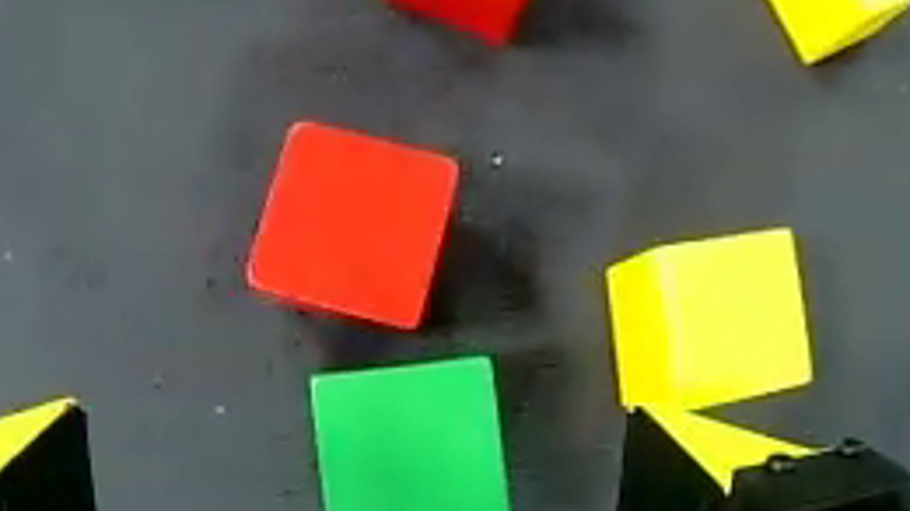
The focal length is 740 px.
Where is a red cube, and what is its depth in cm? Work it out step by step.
Pixel: (355, 225)
Edge pixels: (266, 202), (442, 250)
Apparent size = sqrt((442 - 266)^2 + (250 - 202)^2) = 182 px
Physical size ≈ 3.0 cm
Depth = focal length * physical size / apparent size = 740 * 3.0 / 182 = 12.2 cm
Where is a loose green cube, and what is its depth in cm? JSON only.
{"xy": [411, 453], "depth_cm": 11.1}
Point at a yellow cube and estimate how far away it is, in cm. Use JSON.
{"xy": [708, 316], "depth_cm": 11.8}
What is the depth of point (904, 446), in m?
0.137
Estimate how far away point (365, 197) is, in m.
0.123
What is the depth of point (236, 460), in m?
0.138
